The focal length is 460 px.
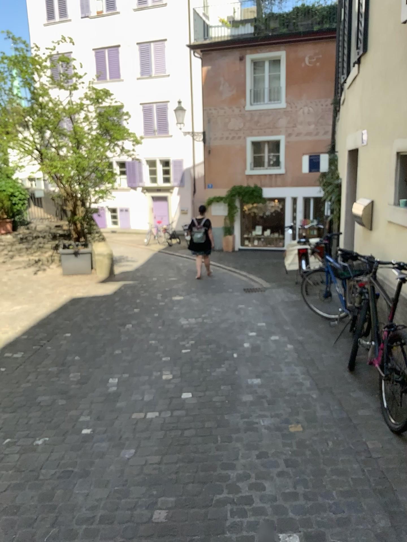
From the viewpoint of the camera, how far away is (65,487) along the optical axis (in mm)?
2557

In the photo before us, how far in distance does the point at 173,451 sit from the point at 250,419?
0.63 m

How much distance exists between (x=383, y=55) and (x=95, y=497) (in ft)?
14.6

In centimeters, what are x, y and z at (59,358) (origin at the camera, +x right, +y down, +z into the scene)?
(-151, 92, 475)

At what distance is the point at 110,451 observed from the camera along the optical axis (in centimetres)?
291

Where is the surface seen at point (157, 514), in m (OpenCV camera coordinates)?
(-0.24, 1.23, 2.29)

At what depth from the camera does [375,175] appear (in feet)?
15.7

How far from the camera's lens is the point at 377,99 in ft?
15.1

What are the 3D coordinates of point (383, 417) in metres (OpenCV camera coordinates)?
(1.24, 1.02, 3.16)

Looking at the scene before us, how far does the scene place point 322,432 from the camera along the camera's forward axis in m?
3.00

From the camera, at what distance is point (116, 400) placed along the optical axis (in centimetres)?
366

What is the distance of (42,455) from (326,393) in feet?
6.92

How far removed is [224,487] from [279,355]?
215 cm

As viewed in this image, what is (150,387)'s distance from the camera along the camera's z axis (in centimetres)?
388

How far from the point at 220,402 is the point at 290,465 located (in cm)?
97

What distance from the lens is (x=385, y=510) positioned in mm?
2248

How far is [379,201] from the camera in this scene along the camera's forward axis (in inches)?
183
